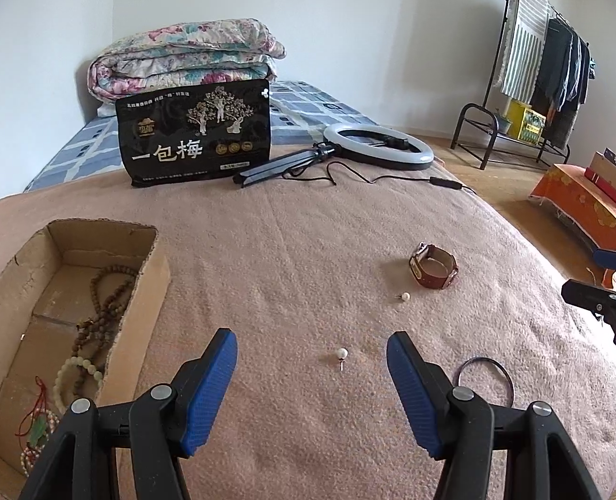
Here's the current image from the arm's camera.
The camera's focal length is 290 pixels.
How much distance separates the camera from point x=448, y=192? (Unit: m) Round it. Close to 0.49 metres.
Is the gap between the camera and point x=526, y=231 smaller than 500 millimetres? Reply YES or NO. NO
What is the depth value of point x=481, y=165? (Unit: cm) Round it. 161 centimetres, roughly.
